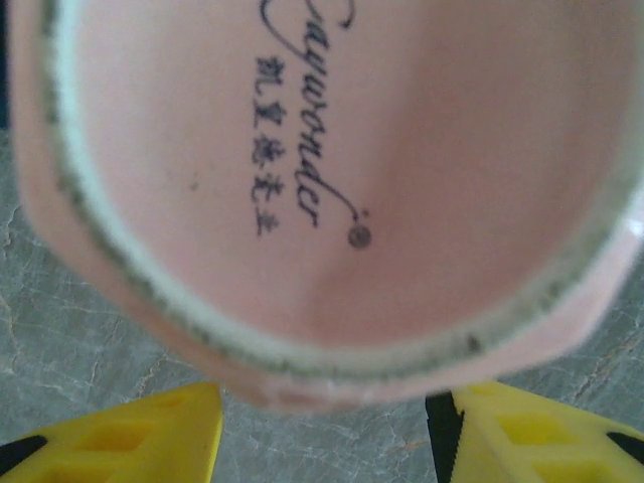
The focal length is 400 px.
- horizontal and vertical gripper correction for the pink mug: Left by 0.008 m / up by 0.062 m.
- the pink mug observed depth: 0.033 m.
